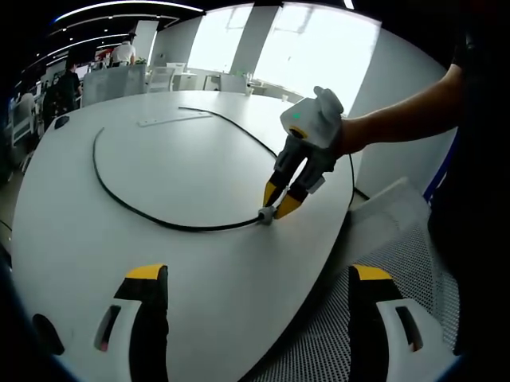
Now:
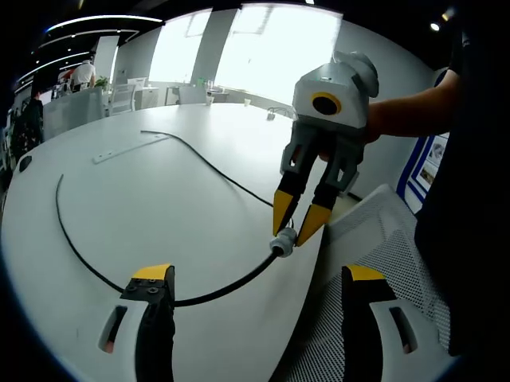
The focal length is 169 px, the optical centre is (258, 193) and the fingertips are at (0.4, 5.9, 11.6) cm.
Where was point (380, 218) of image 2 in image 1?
[399, 211]
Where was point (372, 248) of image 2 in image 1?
[389, 237]
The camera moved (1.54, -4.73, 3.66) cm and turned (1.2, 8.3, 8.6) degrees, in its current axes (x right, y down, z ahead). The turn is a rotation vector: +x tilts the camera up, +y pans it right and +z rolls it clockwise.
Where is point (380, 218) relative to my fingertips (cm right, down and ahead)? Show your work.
Same point in image 1: (399, 211)
Lens distortion: too large to triangulate
Depth by eye ≈ 24.5 cm
Right of the camera ≈ 22.1 cm
Down from the camera ≈ 4.6 cm
Offset = (right, down, depth) − fingertips = (22.1, 4.6, 24.5) − (0.4, 5.9, 11.6) = (21.7, -1.3, 12.9) cm
Would the fingertips close on that exact spot? no
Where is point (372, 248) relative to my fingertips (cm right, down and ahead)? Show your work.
Same point in image 1: (389, 237)
Lens distortion: too large to triangulate
Depth by eye ≈ 22.2 cm
Right of the camera ≈ 18.9 cm
Down from the camera ≈ 9.2 cm
Offset = (right, down, depth) − fingertips = (18.9, 9.2, 22.2) − (0.4, 5.9, 11.6) = (18.5, 3.3, 10.6) cm
Would the fingertips close on that exact spot? no
